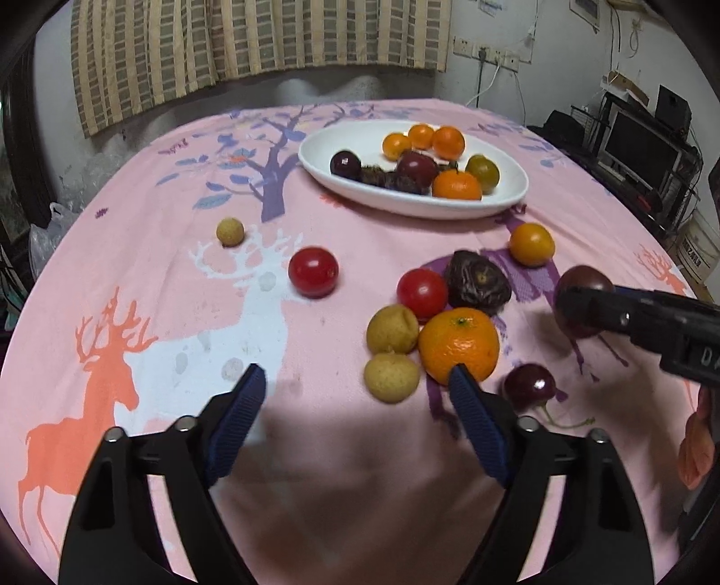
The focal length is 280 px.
- viewer distance to the cherry at 529,386: 10.8 cm
- lens-to-single longan at 229,231 distance: 20.0 cm
- estimated depth of the yellow-orange fruit at 531,244: 18.1 cm
- the white oval plate at 341,134 camera range: 32.2 cm
- measured depth of the loose orange at 458,344: 12.0 cm
- the dark wrinkled fruit at 476,281 distance to camera: 15.5 cm
